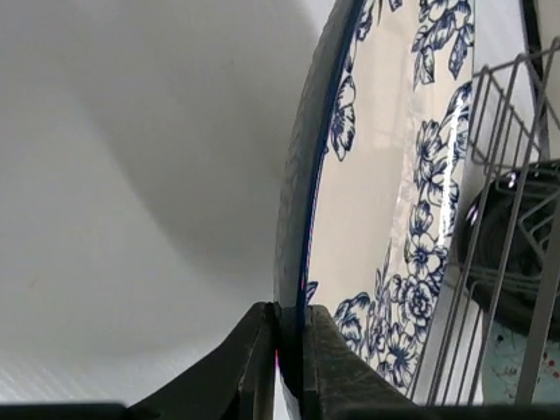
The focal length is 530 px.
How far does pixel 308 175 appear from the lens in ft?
0.373

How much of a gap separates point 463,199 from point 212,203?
0.882 feet

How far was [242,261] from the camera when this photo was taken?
25.9cm

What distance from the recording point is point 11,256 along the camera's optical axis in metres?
0.184

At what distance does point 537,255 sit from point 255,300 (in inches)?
10.12

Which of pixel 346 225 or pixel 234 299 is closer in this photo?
pixel 346 225

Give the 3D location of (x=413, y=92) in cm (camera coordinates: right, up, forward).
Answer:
(5.4, 4.7, 21.2)

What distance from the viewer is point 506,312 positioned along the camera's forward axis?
41.8 centimetres

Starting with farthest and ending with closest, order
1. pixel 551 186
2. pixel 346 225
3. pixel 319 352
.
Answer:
pixel 551 186, pixel 346 225, pixel 319 352

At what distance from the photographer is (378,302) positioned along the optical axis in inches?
8.56

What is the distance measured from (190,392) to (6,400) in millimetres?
137

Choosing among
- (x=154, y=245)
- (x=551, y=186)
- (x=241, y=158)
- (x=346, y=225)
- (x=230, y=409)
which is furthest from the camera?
(x=551, y=186)

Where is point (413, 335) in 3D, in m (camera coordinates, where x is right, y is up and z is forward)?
(0.064, -0.060, 0.243)

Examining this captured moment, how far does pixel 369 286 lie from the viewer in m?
0.210

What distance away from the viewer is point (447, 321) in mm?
434

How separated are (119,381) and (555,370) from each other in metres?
0.354

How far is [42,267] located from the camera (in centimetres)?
19.1

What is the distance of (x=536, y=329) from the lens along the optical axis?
0.300 meters

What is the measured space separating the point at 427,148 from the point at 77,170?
0.146 meters

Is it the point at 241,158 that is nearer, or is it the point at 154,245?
the point at 154,245

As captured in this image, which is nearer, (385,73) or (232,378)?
(232,378)

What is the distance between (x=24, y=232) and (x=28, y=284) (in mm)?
19

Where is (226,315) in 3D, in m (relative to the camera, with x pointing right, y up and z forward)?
(-0.026, -0.051, 0.254)
